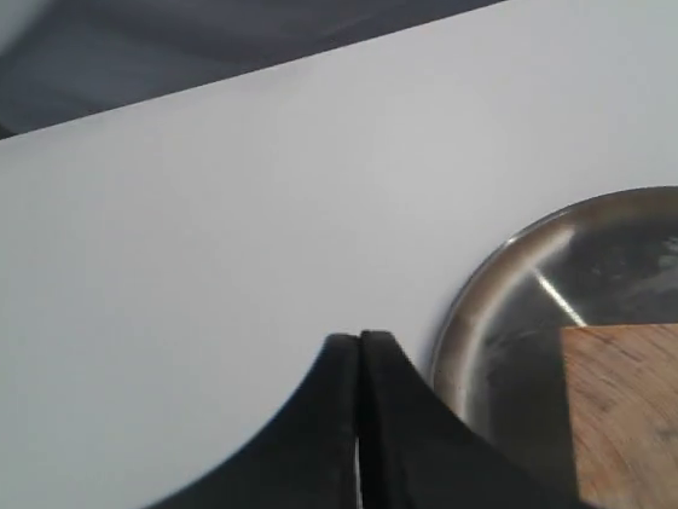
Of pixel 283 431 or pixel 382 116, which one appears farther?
pixel 382 116

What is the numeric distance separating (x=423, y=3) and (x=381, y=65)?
6.0 centimetres

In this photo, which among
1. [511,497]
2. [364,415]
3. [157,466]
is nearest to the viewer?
[511,497]

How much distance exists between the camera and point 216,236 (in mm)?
458

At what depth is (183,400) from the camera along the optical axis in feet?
1.384

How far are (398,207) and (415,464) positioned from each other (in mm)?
345

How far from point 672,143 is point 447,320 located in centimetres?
17.2

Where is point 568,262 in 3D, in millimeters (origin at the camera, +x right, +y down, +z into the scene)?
(135, 5, 347)

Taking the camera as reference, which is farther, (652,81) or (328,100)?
(328,100)

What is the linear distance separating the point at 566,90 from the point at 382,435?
1.212ft

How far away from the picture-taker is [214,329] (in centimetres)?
43.1

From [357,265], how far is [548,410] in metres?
0.150

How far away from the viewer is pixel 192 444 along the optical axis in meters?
0.408

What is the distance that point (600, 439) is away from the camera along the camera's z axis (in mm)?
244

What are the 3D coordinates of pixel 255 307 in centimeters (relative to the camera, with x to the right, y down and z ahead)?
(-5.9, 3.8, 42.4)

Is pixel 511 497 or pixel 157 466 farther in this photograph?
pixel 157 466

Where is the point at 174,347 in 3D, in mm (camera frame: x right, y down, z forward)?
(-119, 68, 439)

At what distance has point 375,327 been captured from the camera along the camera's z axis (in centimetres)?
38.5

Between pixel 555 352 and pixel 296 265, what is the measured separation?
0.597ft

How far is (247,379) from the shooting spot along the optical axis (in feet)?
1.341

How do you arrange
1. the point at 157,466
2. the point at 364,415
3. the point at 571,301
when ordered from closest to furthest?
1. the point at 364,415
2. the point at 571,301
3. the point at 157,466

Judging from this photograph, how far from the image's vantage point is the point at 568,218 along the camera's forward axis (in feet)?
1.158

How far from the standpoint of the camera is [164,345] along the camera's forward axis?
0.443 metres
